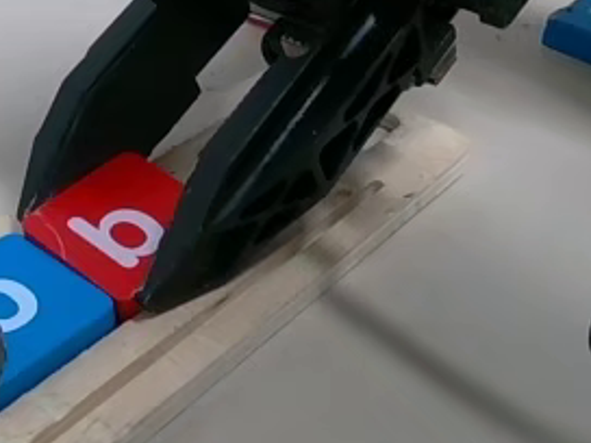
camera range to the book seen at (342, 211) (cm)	Book not visible.
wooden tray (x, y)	(250, 305)
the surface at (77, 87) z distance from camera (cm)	18.2
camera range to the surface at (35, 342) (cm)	14.8
